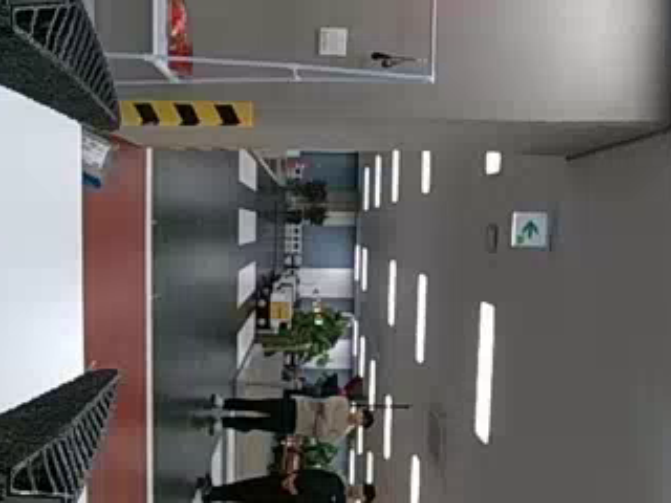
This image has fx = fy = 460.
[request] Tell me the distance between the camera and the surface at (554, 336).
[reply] Approximately 3.15 m.
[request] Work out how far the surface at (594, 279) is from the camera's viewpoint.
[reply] Approximately 2.72 m.
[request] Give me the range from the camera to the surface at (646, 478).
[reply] Approximately 2.30 m.
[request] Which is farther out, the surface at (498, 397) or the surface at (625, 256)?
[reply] The surface at (498, 397).
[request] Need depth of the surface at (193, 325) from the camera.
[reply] Approximately 4.34 m.
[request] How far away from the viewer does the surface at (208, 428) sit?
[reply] Approximately 5.00 m.
